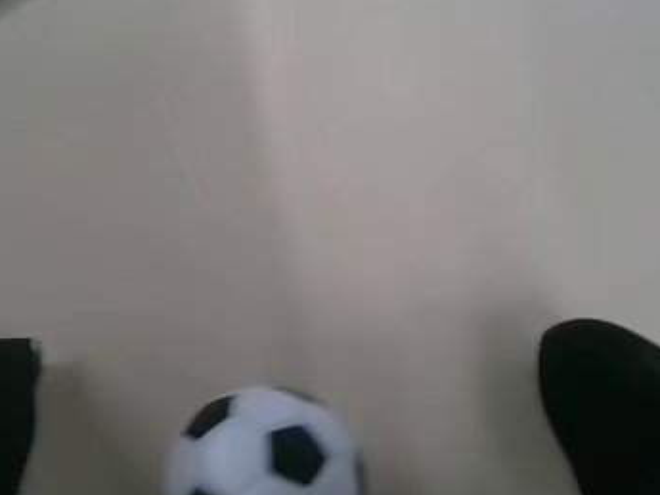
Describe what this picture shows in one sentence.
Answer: A black and white soccer ball sits at the bottom of the view between two dark gripper fingers, against a plain pale grey surface.
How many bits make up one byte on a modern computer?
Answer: Eight bits
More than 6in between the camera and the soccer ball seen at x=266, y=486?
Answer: No.
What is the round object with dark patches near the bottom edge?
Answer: It is a soccer ball.
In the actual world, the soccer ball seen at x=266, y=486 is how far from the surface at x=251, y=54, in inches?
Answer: That's roughly 3.1in.
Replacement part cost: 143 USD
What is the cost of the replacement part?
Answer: The replacement part costs 143 USD.
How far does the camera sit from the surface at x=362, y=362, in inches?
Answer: 4.1in.
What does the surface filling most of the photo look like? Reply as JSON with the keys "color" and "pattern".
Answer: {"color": "light grey", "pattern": "plain"}
